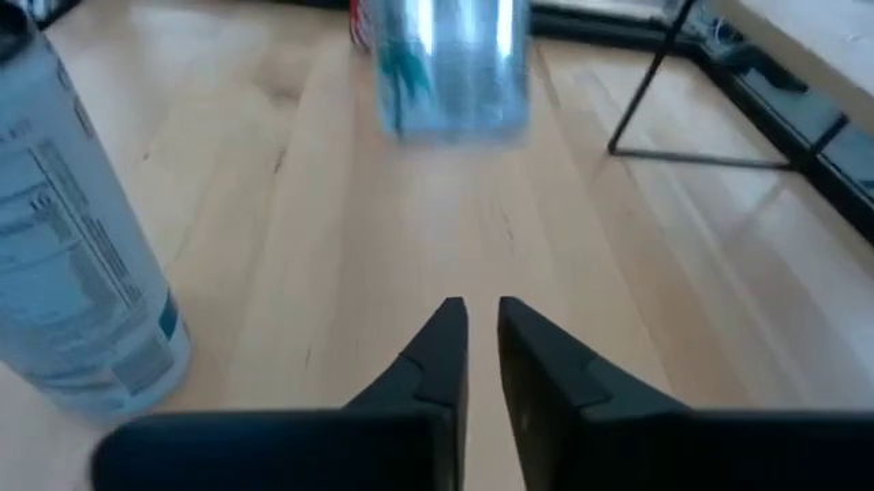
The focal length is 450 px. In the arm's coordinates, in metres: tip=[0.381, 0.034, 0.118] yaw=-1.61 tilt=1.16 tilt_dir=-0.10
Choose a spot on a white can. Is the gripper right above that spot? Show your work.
White can: at (96, 345)
Going straight down, the gripper lands at: (425, 484)
Gap right in the image ≈ -0.124 m
Gap up in the image ≈ 0.019 m
Image right, in the arm's axes = (cos(yaw), sin(yaw)) = (cos(-1.61), sin(-1.61)) = (-0.039, -0.999)
Image up, in the arm's axes = (-sin(yaw), cos(yaw)) = (0.999, -0.039)
Move = gap right · image right + gap up · image up = -0.124 · (-0.039, -0.999) + 0.019 · (0.999, -0.039) = (0.024, 0.123) m
New position = tip + move = (0.381, 0.034) + (0.024, 0.123) = (0.405, 0.157) m
Length of the move = √(0.024² + 0.123²) = 0.125 m
Lined up (within 0.02 m)? 0.125 ≥ 0.02, so no
